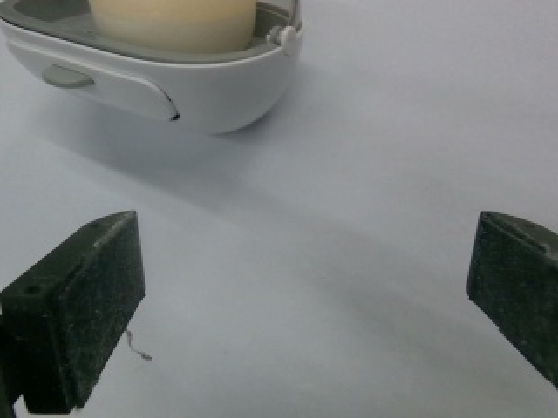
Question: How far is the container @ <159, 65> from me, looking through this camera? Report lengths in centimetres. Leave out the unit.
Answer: 12.2

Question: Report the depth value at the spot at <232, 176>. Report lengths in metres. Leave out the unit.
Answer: 0.171

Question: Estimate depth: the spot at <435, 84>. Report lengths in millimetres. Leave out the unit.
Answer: 172

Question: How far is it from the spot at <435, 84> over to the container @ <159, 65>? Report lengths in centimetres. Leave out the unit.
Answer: 12.0

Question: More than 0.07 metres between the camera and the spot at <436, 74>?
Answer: Yes.

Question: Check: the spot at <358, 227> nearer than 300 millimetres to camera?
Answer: Yes.

